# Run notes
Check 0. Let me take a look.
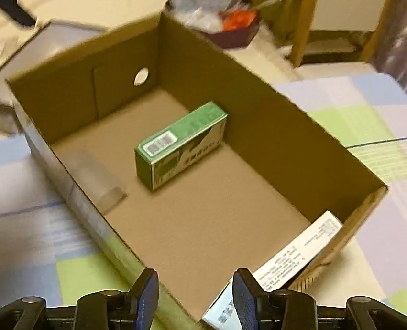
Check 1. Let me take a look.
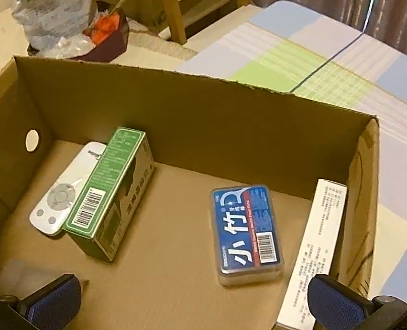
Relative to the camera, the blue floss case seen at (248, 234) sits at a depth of 11.5 in.
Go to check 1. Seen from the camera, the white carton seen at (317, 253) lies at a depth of 9.4 in.
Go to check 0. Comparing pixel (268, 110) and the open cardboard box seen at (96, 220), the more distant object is pixel (268, 110).
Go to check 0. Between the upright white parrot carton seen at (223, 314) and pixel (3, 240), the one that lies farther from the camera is pixel (3, 240).
